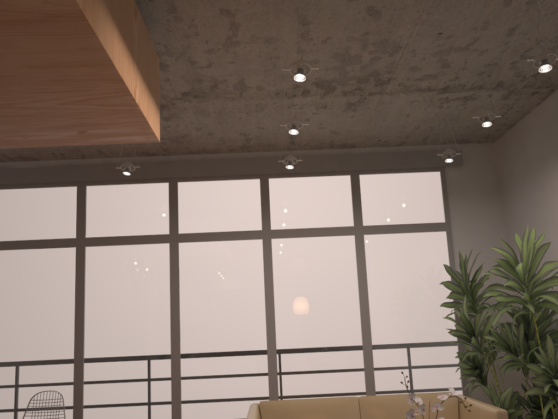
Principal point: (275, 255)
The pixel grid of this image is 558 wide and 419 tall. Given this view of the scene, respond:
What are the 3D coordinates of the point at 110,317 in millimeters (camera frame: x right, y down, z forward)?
(-1769, 652, 5150)

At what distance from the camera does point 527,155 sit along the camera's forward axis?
4.82 meters

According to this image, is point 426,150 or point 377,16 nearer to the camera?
point 377,16

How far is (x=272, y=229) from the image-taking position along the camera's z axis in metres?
5.31

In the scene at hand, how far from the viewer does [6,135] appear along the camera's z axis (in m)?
2.88

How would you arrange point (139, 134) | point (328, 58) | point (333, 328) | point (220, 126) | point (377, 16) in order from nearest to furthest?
point (139, 134)
point (377, 16)
point (328, 58)
point (220, 126)
point (333, 328)

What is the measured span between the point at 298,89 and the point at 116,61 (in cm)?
213

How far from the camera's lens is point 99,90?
7.89 ft

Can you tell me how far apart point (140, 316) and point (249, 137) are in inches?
87.6

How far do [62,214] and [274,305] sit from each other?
255 centimetres

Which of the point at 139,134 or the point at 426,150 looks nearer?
the point at 139,134

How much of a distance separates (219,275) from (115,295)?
1138mm

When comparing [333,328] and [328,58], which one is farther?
[333,328]

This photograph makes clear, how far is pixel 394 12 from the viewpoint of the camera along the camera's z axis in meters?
3.13

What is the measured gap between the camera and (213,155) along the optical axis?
5.44 meters

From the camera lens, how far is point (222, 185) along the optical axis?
539cm

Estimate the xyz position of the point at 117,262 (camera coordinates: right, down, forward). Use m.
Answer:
(-1.72, 0.06, 5.24)

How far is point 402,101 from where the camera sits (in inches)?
173

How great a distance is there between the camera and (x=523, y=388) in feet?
13.9

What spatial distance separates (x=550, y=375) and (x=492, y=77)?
2.42m

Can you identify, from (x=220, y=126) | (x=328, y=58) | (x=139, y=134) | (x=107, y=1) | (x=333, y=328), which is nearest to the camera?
(x=107, y=1)

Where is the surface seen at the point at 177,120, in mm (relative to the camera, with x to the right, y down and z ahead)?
(-922, -1285, 4549)

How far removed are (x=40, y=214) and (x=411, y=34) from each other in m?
4.20
